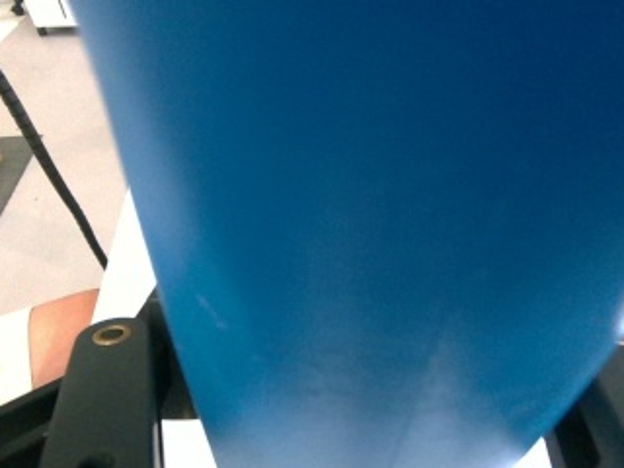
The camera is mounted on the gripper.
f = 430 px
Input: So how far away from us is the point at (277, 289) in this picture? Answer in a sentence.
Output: The estimated depth of the point at (277, 289) from the camera is 5.0 cm.
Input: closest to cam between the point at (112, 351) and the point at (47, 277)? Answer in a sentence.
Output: Between the point at (112, 351) and the point at (47, 277), the lens is nearest to the point at (112, 351).
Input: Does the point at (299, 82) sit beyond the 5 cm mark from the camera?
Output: nope
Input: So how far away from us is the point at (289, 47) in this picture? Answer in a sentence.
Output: The point at (289, 47) has a depth from the camera of 3.4 cm.
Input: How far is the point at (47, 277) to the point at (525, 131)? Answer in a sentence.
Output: The distance of the point at (47, 277) from the point at (525, 131) is about 129.8 cm.
